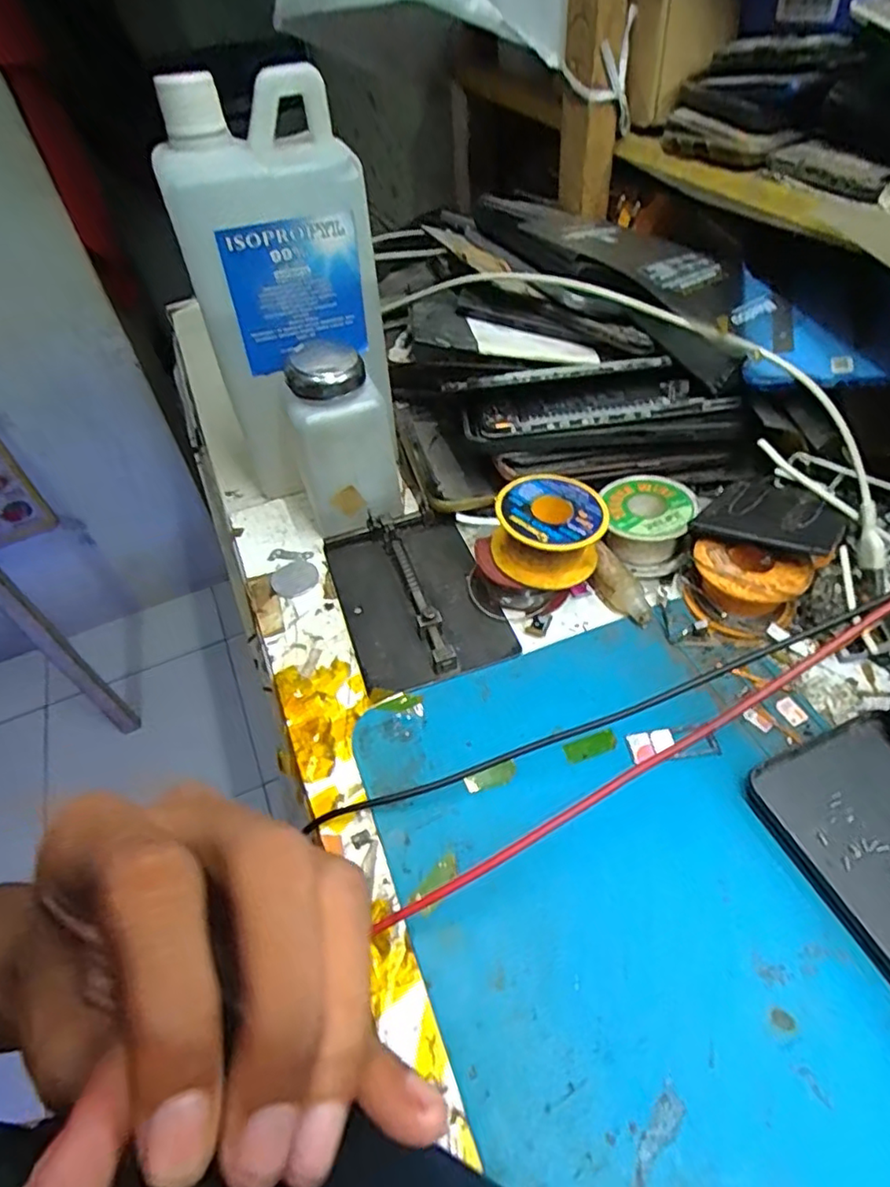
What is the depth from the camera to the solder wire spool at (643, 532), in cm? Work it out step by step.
Edge pixels: (649, 475), (649, 577)
Real size parallel to the image plane ≈ 5.7 cm
Size in the image = 577 - 475 = 102 px
Focal length ≈ 620 px
Depth = focal length · real size / size in the image = 620 · 5.7 / 102 = 34.6 cm
